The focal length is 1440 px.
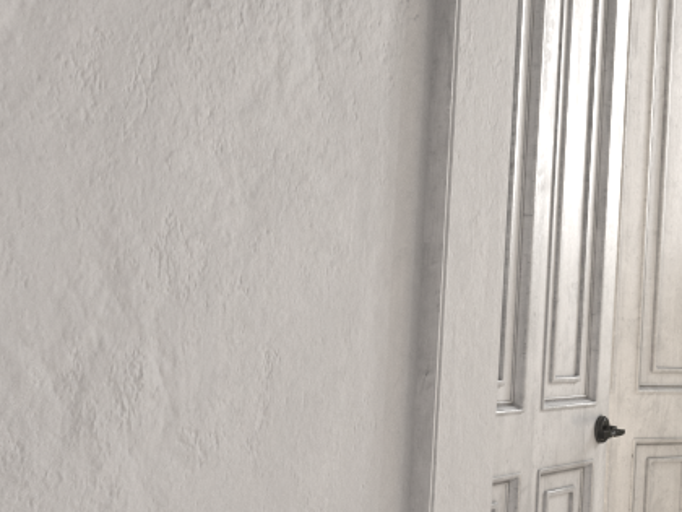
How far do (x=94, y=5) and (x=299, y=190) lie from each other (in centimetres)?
64

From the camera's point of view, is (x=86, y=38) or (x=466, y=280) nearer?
(x=86, y=38)

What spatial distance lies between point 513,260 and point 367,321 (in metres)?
0.78

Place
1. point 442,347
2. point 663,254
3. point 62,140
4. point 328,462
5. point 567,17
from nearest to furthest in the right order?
point 62,140
point 328,462
point 442,347
point 567,17
point 663,254

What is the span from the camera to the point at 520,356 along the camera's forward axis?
3.71 meters

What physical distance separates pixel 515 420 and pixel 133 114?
1.65m

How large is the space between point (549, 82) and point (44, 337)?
195 centimetres

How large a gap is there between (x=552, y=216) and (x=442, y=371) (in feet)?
2.35

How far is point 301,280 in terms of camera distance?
2.81 m

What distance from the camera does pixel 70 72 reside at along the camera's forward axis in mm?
2259

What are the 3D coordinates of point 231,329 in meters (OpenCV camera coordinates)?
(-0.20, 0.13, 2.63)

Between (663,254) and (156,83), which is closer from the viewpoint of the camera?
(156,83)

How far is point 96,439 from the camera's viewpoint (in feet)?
7.66

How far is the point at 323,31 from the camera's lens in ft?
9.35

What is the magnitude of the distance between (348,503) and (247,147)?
0.81m

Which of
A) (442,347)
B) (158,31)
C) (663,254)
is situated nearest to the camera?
(158,31)

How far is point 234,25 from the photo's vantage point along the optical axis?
8.55ft

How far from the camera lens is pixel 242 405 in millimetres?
2664

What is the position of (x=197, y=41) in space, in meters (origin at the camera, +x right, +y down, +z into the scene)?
(-0.25, -0.37, 2.52)

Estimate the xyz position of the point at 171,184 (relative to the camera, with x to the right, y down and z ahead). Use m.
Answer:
(-0.29, -0.12, 2.47)

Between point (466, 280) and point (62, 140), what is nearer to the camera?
point (62, 140)

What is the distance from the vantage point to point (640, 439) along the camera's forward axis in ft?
16.0

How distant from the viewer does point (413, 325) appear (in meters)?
3.19
